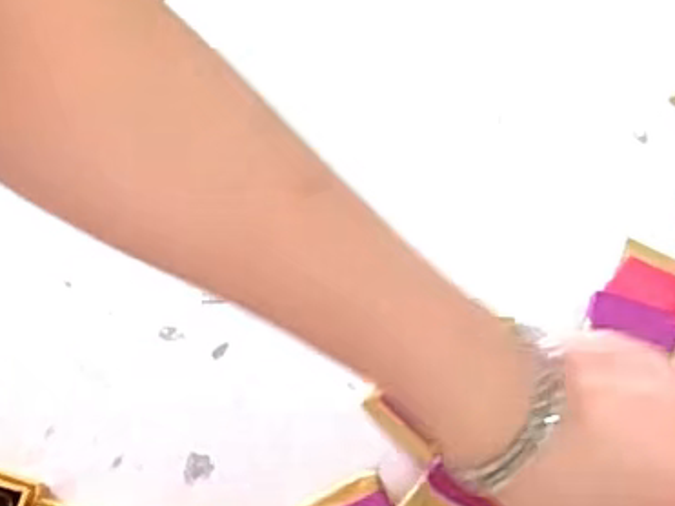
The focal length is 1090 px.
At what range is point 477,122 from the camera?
20.15 inches

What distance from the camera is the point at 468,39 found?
1.696 ft

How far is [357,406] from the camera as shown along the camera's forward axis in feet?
1.53

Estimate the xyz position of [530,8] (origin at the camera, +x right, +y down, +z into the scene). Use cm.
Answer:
(8.7, -11.3, 52.1)

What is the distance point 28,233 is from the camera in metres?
0.47

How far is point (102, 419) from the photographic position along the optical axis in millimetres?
458

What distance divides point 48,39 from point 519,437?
197mm

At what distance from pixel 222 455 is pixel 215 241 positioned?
15.8 centimetres

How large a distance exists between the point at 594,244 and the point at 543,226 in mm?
22

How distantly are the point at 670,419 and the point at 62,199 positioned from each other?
21.0 cm

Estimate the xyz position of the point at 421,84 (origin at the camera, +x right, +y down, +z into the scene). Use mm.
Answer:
(38, -78, 515)

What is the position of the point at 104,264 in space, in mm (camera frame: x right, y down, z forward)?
(-103, 5, 472)

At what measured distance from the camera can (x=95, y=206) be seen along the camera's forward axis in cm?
32.2

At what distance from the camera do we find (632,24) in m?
0.52

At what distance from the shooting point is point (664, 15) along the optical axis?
0.52 m

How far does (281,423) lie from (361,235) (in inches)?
5.88

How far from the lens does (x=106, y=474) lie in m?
0.45
